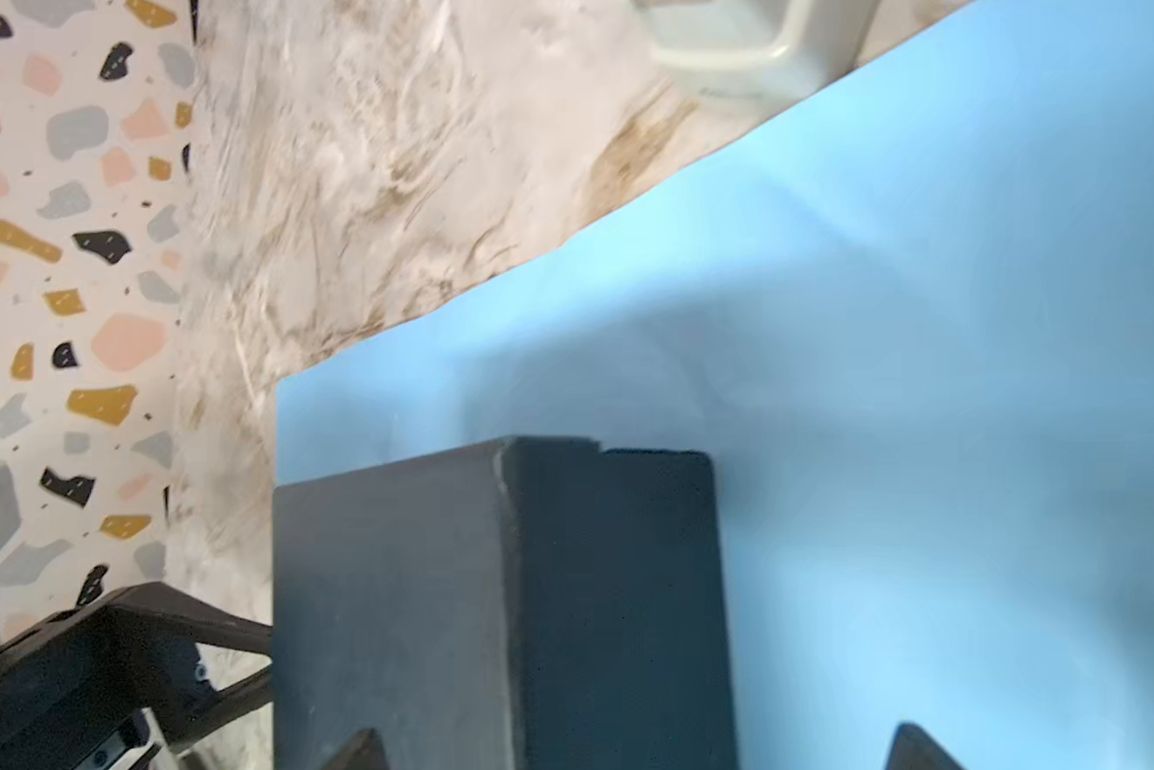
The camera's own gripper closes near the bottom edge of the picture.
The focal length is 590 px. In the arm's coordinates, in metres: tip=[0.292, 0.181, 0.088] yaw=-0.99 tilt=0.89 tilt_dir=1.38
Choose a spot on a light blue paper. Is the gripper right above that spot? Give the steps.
Light blue paper: pixel (1054, 322)
Where the gripper would land: (822, 658)
Error right in the image ≈ 0.054 m
Error up in the image ≈ 0.071 m
Image right, in the arm's axes = (cos(yaw), sin(yaw)) = (cos(-0.99), sin(-0.99)) = (0.549, -0.836)
Image up, in the arm's axes = (-sin(yaw), cos(yaw)) = (0.836, 0.549)
Move = error right × image right + error up × image up = 0.054 × (0.549, -0.836) + 0.071 × (0.836, 0.549) = (0.089, -0.006) m
New position = tip + move = (0.292, 0.181) + (0.089, -0.006) = (0.381, 0.175) m
Distance to move = √(0.089² + (-0.006)²) = 0.089 m
Lined up (within 0.02 m)? 0.089 ≥ 0.02, so no
